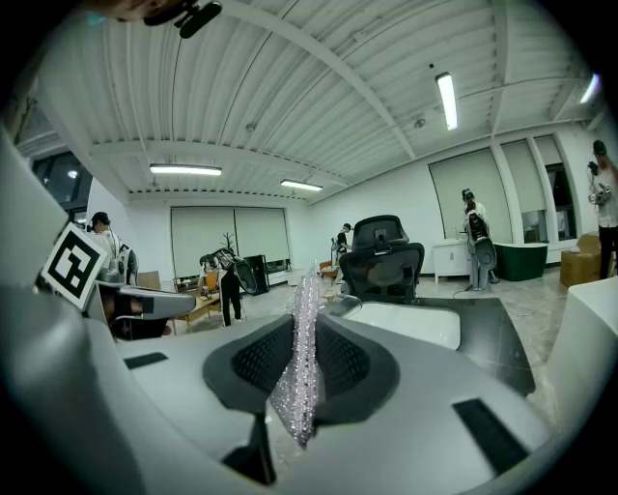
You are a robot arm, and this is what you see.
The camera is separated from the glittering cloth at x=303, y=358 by 0.3 feet.
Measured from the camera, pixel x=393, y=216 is 2.6 feet away.
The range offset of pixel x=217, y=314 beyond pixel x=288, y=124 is 1.9 feet.
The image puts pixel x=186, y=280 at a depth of 9.9 feet.
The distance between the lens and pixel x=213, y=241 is 11.8 feet.
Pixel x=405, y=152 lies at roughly 8.9 feet from the camera.
